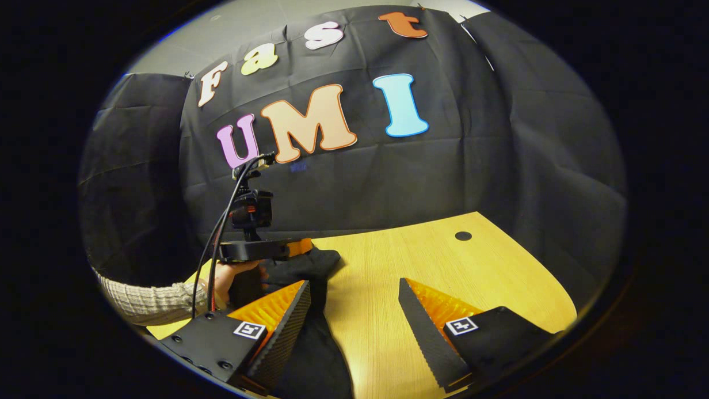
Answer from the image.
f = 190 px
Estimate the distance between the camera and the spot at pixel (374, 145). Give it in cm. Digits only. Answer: 69.1
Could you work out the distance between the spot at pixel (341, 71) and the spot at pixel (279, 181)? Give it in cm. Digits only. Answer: 60.4
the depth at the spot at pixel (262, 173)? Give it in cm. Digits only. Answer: 78.6
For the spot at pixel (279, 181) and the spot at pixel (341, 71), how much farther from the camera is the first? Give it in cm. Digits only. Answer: 18.0
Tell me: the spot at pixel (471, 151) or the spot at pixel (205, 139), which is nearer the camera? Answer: spot at pixel (471, 151)
